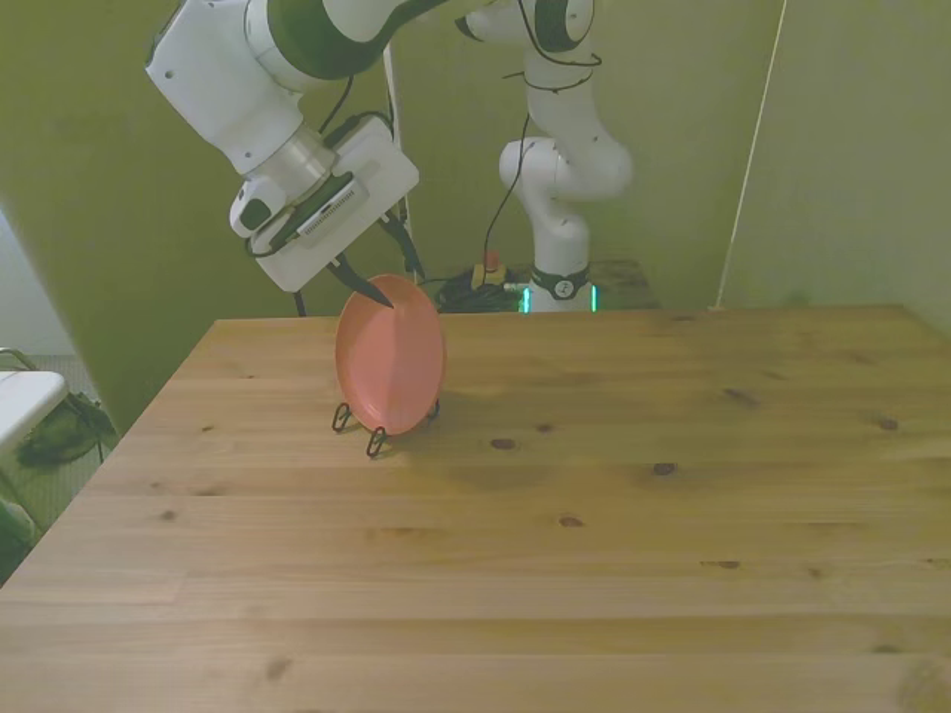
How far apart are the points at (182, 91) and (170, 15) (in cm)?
5.8
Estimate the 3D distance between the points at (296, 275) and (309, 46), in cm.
23.4
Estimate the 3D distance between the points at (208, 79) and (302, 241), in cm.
17.3
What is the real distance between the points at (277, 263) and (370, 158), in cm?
15.0
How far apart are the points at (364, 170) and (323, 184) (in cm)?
4.8
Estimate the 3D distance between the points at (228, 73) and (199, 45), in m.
0.028
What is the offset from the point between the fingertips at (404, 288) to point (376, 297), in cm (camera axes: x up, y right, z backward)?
-1.3, -3.1, 2.0
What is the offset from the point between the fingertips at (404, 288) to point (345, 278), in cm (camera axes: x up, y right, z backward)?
0.7, -6.3, 4.6
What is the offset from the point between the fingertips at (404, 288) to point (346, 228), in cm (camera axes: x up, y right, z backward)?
5.7, -5.3, 8.1
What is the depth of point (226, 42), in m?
0.506
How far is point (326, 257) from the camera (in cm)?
63.9
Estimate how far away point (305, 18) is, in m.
0.473
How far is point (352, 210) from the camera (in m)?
0.624
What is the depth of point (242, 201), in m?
0.581
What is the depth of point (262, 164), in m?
0.549
